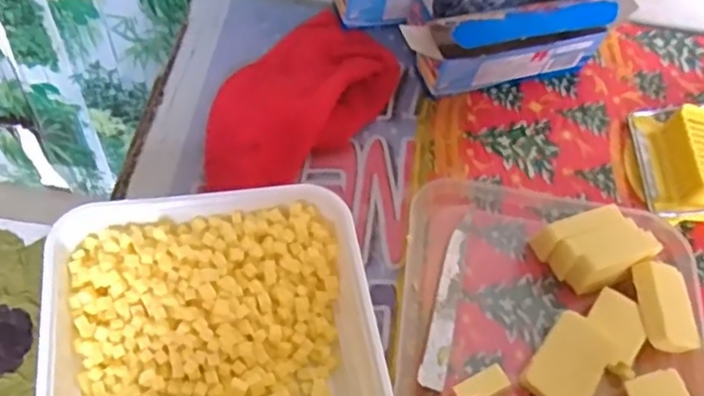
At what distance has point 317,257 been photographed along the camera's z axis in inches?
20.40

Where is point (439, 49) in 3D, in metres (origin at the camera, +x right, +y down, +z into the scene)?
(0.081, -0.139, 0.620)

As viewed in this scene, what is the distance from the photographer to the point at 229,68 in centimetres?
66.4

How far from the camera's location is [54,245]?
0.474m

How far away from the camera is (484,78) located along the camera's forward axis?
671mm

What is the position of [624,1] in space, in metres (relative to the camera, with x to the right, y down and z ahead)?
(0.261, -0.190, 0.652)

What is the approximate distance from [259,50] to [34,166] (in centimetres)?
83.6

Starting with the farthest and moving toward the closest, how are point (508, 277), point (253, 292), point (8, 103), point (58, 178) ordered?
point (58, 178) → point (8, 103) → point (508, 277) → point (253, 292)

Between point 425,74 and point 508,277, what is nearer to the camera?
point 508,277

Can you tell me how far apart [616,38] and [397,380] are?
462 millimetres

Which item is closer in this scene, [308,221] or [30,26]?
[308,221]

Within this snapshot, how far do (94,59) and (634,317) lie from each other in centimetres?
85.9

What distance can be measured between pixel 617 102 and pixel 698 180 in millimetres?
123

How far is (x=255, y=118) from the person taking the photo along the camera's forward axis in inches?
23.34

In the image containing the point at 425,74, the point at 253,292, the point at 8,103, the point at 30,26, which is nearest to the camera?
the point at 253,292

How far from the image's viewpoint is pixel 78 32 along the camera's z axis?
0.976 m

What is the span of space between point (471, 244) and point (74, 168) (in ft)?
3.184

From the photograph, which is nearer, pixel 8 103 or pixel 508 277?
pixel 508 277

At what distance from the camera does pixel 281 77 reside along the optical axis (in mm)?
633

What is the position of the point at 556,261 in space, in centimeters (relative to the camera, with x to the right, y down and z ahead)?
(16.9, 5.2, 56.6)

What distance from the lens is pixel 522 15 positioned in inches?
24.35

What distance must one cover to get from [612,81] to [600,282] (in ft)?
0.819

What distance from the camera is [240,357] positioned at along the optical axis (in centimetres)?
49.2
